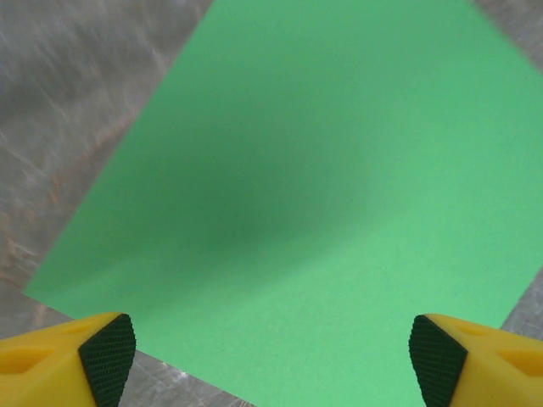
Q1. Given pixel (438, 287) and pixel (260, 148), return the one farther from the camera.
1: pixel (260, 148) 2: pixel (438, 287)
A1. 2

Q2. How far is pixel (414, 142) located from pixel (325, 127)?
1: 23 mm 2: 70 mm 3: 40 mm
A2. 3

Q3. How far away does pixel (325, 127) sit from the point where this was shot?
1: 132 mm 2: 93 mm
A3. 1

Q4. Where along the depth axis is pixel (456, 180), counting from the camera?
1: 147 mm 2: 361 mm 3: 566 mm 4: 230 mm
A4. 1

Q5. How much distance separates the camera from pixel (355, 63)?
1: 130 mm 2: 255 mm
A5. 1

